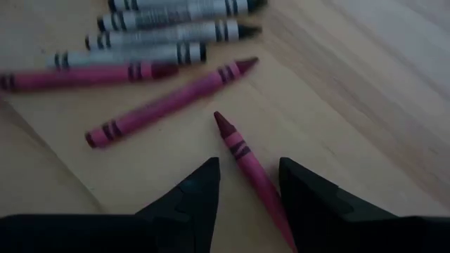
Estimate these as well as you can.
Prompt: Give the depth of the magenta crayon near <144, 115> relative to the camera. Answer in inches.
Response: 4 inches.

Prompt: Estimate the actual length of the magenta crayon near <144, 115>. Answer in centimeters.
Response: 8 centimeters.

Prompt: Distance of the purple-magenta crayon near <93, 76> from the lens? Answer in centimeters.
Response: 10 centimeters.

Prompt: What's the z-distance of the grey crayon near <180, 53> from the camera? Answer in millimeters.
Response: 105 millimeters.

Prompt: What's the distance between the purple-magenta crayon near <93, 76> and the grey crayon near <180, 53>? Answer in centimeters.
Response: 4 centimeters.

